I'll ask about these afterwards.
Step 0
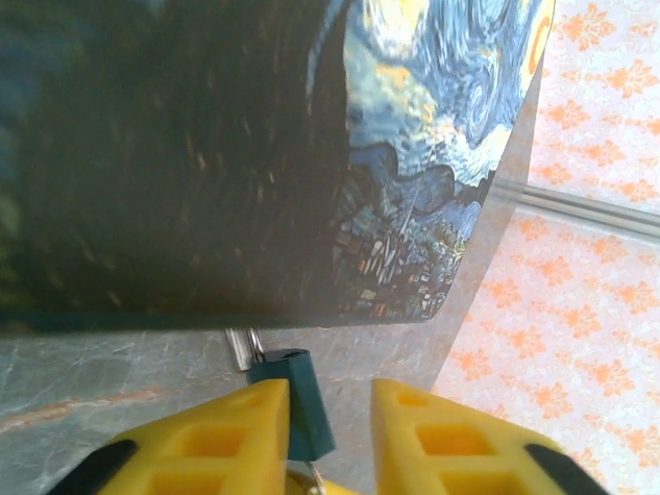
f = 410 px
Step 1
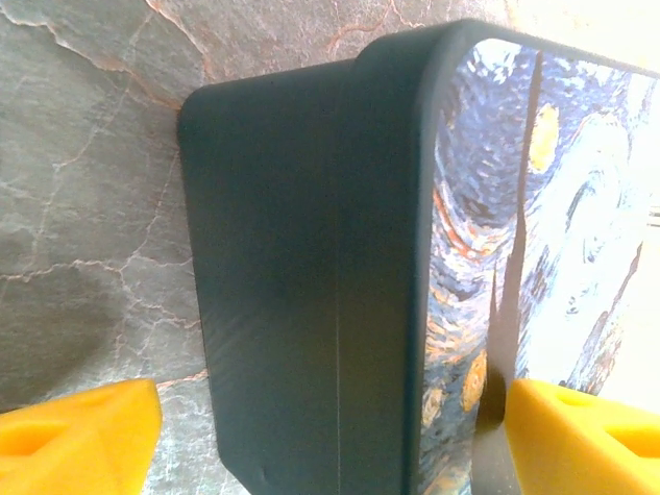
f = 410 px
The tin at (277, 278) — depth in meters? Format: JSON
{"result_m": 0.081}
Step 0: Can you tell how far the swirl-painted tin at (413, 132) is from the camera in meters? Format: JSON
{"result_m": 0.088}
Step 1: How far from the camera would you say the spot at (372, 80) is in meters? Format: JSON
{"result_m": 0.056}
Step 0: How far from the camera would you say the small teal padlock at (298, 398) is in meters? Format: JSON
{"result_m": 0.099}
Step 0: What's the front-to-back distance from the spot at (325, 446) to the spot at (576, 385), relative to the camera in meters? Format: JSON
{"result_m": 0.539}
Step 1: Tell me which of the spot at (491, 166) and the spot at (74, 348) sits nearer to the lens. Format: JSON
{"result": "spot at (491, 166)"}
